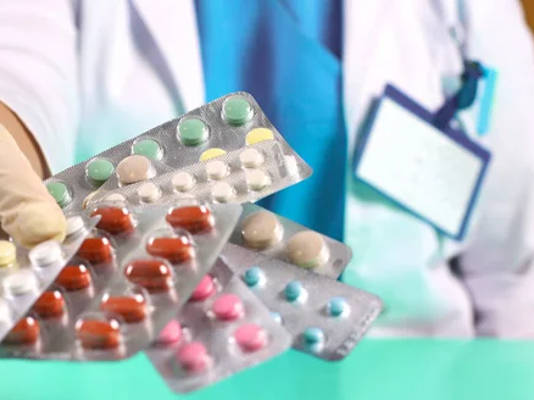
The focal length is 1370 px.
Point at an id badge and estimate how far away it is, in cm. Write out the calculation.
Position in the image: (422, 164)
Edges: (374, 110), (469, 217)
Size in pixels = √((469 - 374)² + (217 - 110)²) = 143 px
True size ≈ 8.9 cm
Distance from the camera = focal length · true size / size in pixels = 1370 · 8.9 / 143 = 85.3 cm
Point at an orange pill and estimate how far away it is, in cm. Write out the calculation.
Position in the image: (192, 218)
Edges: (166, 216), (213, 221)
Size in pixels = √((213 - 166)² + (221 - 216)²) = 47 px
True size ≈ 1.8 cm
Distance from the camera = focal length · true size / size in pixels = 1370 · 1.8 / 47 = 52.5 cm
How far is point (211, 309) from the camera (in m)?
0.497
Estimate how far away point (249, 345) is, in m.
0.478
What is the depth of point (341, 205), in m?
0.824
